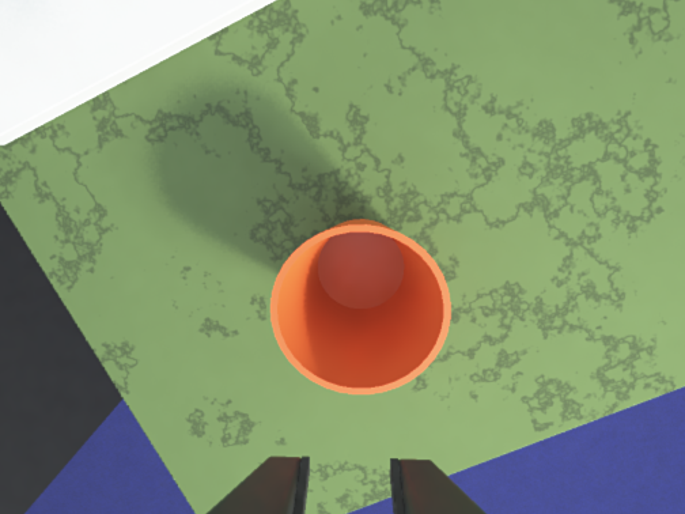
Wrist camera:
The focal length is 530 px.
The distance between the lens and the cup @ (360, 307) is 31.1 centimetres.
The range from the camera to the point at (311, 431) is 33.7 centimetres.
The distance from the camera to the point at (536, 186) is 29.3 centimetres.
